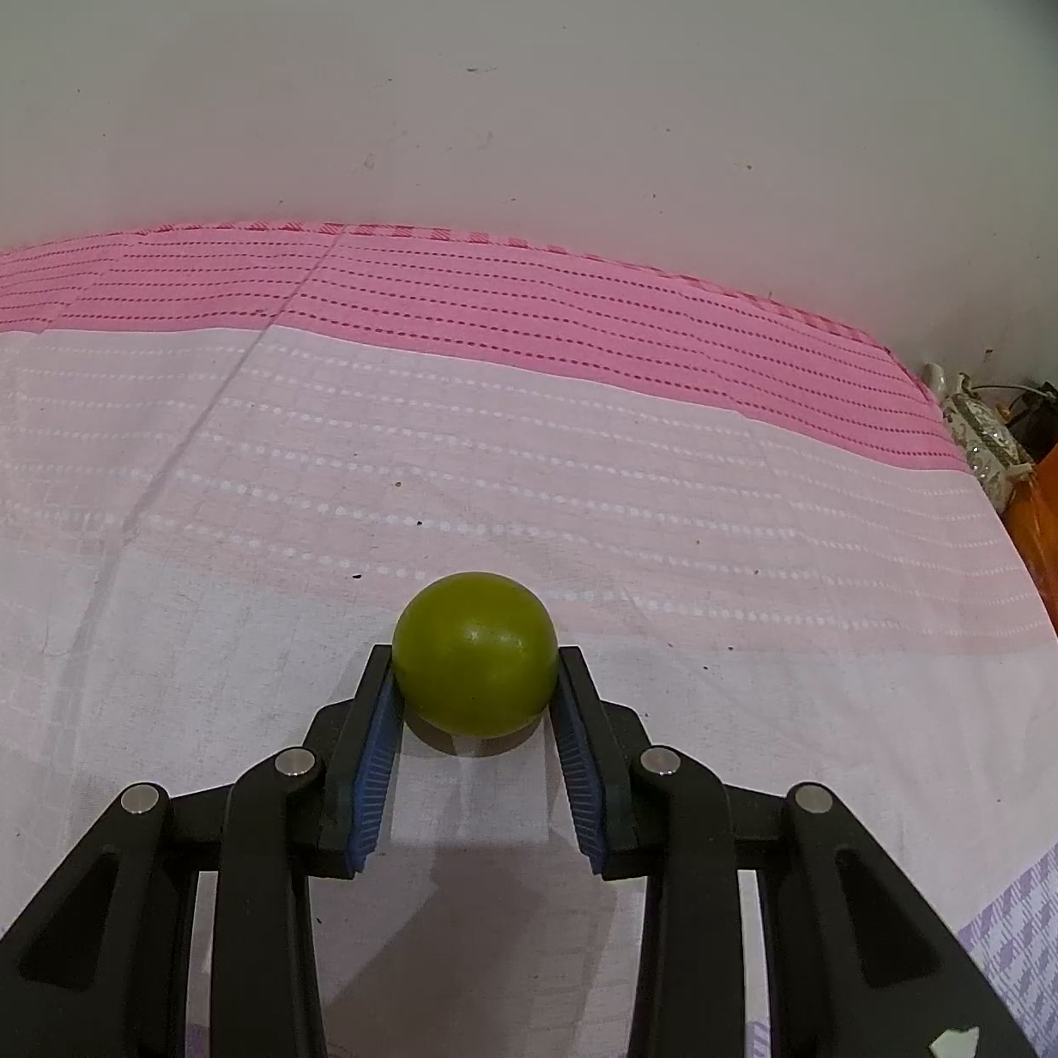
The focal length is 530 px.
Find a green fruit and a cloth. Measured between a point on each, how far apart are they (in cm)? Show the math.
Green fruit: pixel (475, 649), depth ≈ 9.9 cm
Cloth: pixel (146, 482), depth ≈ 15.1 cm
Difference across the image ≈ 11.6 cm
Depth difference = 15.1 - 9.9 = 5.2 cm
Total distance = √(difference across the image² + depth difference²) = √(11.6² + 5.2²) = 12.7 cm
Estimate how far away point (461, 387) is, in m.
0.208
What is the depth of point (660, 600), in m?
0.156
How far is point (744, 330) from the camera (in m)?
0.293
